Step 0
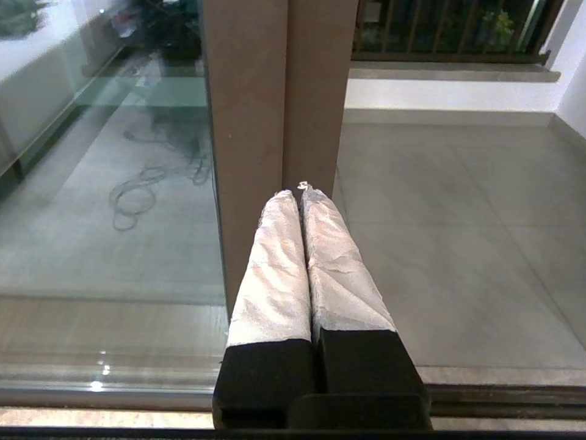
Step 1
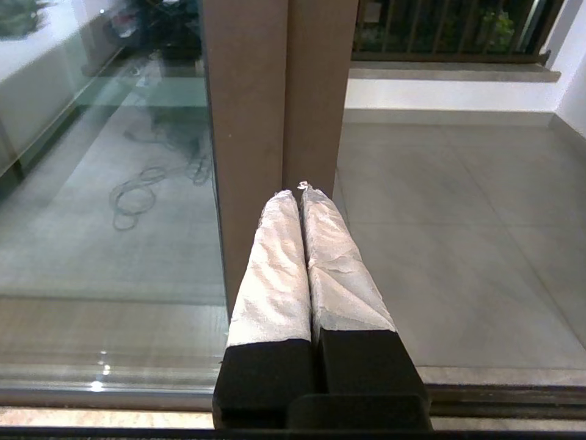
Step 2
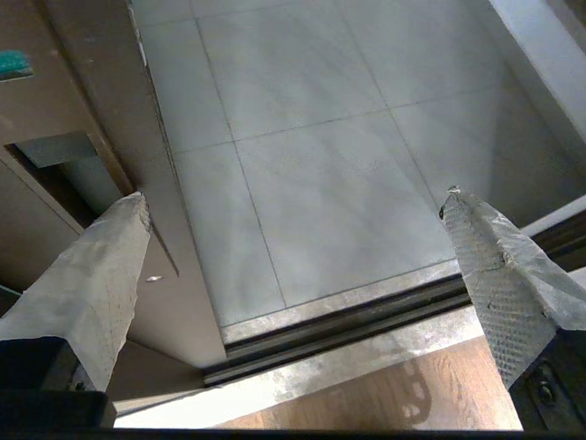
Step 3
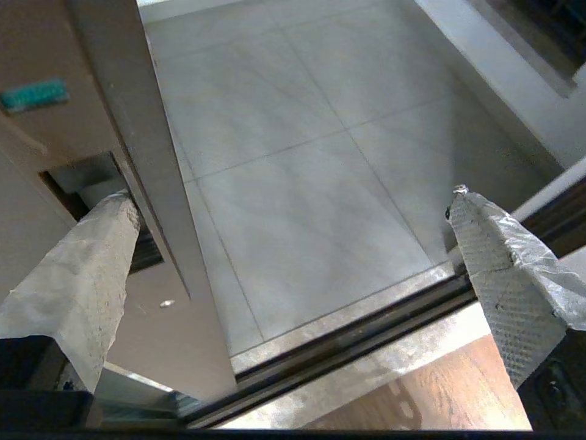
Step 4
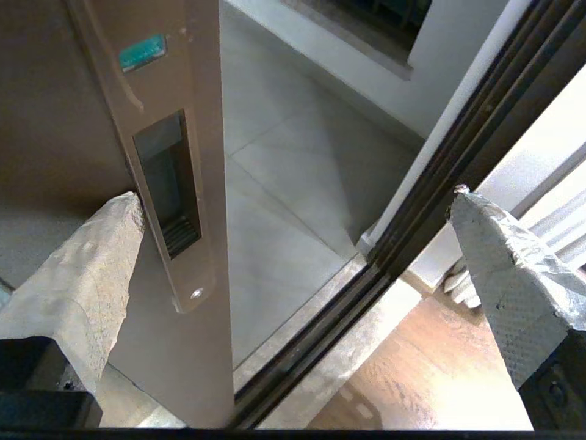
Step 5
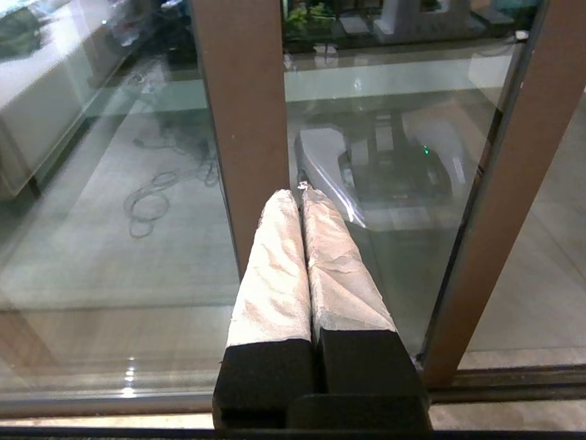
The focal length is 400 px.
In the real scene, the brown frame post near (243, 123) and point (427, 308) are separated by 576 mm, point to point.
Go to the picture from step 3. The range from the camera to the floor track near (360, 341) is 1243 mm.
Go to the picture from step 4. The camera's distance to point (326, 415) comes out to 1108 mm.
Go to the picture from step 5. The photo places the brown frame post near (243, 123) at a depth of 411 mm.
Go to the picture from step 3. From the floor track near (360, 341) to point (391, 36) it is 1274 mm.
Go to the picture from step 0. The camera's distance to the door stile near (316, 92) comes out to 441 mm.
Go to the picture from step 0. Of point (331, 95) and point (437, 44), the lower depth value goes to point (331, 95).
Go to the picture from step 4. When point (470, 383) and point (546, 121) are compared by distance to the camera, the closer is point (546, 121).
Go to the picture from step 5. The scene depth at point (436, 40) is 433 mm.
